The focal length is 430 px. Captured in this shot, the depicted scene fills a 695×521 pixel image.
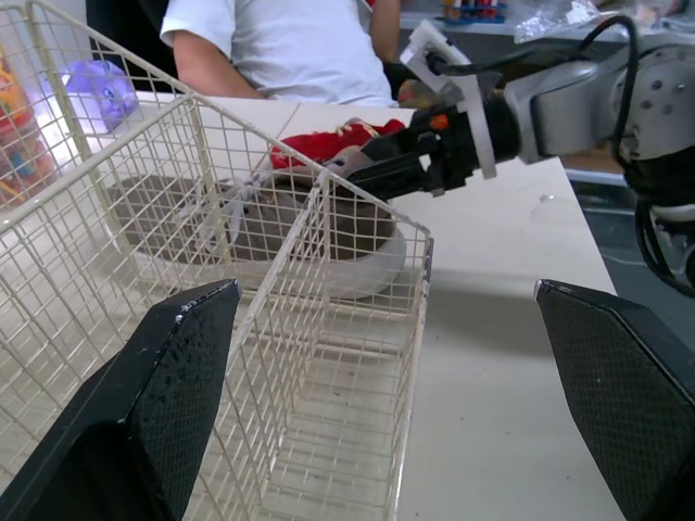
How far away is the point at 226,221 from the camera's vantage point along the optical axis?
0.302 m

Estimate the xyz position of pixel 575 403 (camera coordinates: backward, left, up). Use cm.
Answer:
(-8.5, -4.4, -2.8)

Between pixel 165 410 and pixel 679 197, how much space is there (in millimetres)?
321

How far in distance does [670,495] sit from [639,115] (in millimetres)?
260

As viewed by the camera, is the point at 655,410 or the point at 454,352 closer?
the point at 655,410

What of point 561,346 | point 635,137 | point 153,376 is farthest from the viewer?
point 635,137

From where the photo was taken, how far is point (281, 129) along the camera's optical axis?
1.892 feet

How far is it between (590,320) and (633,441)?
2.1 cm

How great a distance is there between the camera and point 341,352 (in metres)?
0.296

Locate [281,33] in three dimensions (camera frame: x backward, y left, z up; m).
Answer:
(-0.941, 0.154, 0.504)

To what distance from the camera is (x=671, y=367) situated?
61 mm

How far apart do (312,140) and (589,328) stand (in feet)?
1.394

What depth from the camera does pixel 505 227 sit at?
424 mm

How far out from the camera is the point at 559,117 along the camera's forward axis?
26.7 centimetres

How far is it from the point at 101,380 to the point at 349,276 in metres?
0.255

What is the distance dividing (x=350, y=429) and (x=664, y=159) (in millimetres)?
252

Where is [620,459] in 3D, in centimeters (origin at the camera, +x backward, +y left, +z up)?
(-7.0, -4.4, -3.3)

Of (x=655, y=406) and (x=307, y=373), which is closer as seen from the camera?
(x=655, y=406)

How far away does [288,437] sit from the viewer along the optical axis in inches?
9.96

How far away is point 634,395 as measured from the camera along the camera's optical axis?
6.6 centimetres

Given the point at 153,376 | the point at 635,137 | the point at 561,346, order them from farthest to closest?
the point at 635,137 → the point at 561,346 → the point at 153,376

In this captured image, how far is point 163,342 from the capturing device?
0.213ft

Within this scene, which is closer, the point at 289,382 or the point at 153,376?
the point at 153,376
